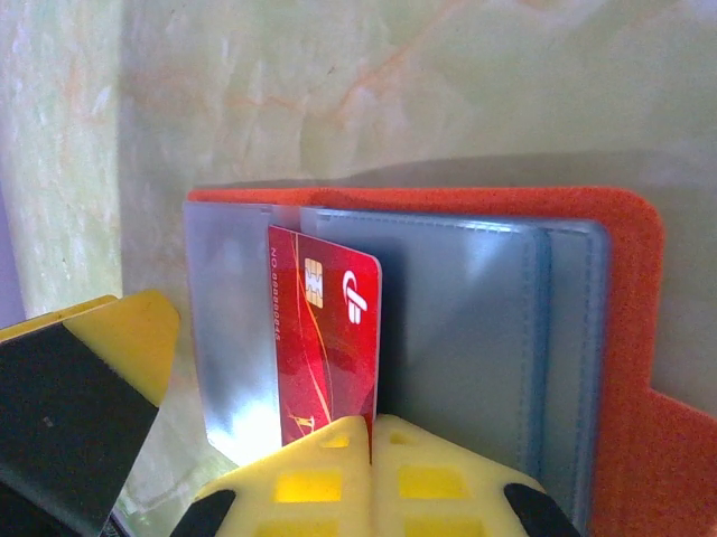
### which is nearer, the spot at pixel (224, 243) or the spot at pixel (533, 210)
the spot at pixel (533, 210)

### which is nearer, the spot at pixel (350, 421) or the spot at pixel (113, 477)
the spot at pixel (350, 421)

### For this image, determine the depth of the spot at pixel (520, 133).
3.0 inches

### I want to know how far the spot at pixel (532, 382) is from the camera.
2.9 inches

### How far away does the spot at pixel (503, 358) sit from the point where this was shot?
3.0 inches

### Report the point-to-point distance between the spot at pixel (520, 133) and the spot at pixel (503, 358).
1.6 inches

